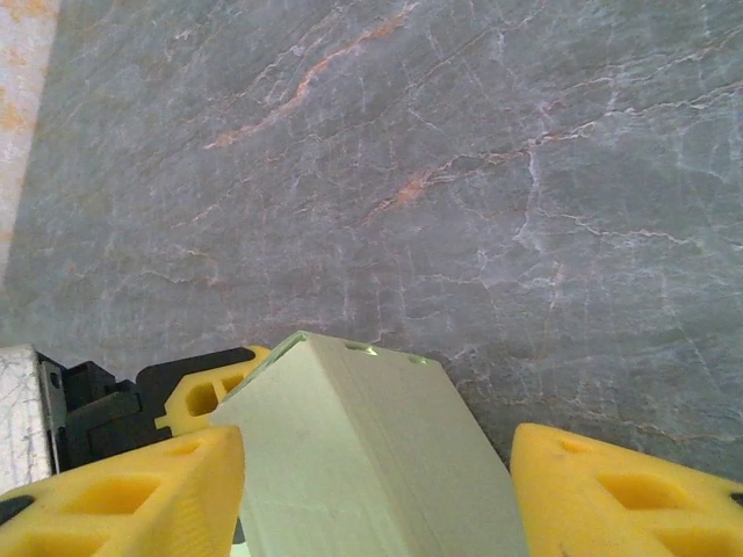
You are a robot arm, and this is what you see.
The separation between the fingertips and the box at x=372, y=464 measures 2 centimetres.
